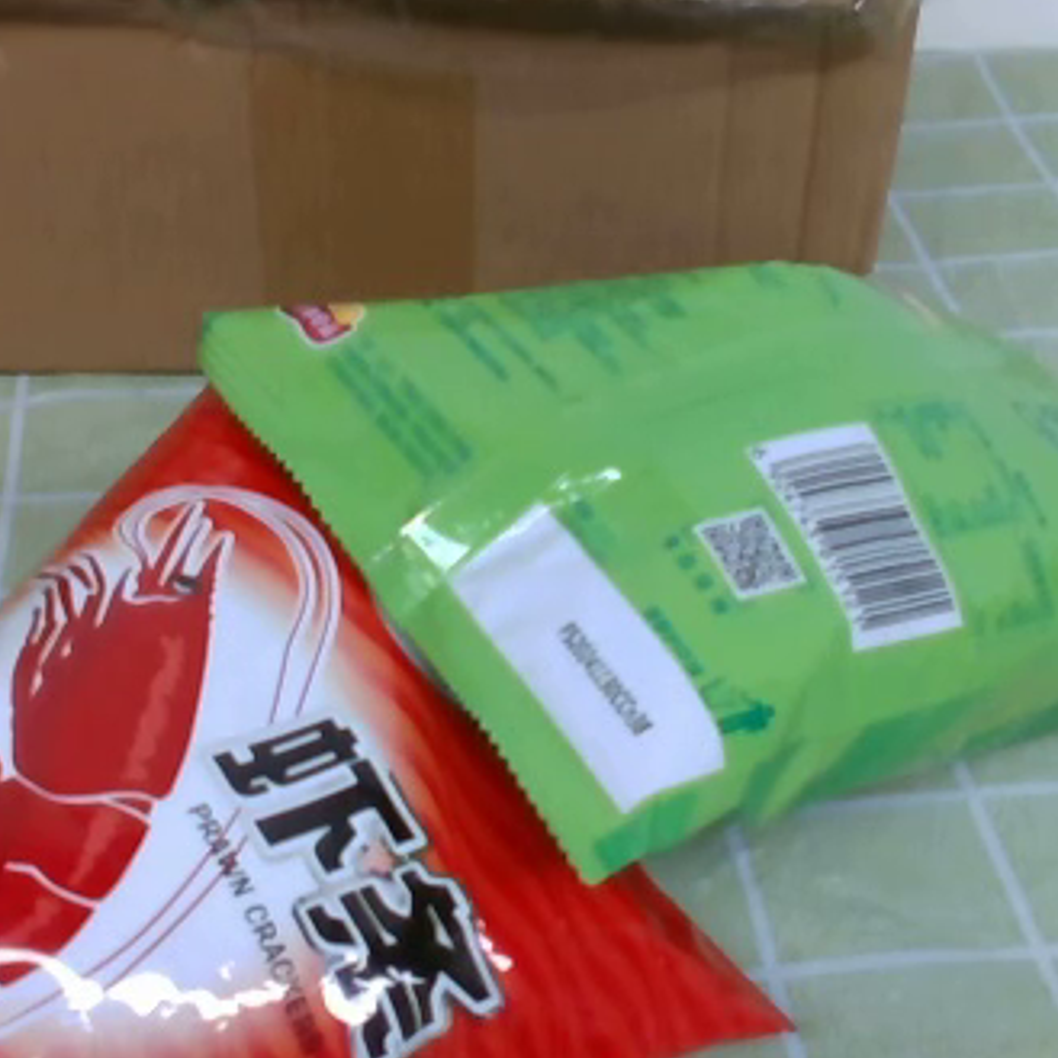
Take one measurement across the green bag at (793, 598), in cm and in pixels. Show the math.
Actual size ≈ 10.0 cm
Opposite edges: (698, 275), (850, 790)
Size in the image = √((850 − 698)² + (790 − 275)²) = 537 px
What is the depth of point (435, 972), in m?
0.304
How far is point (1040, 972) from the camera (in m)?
0.360
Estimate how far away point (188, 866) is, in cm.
28.9
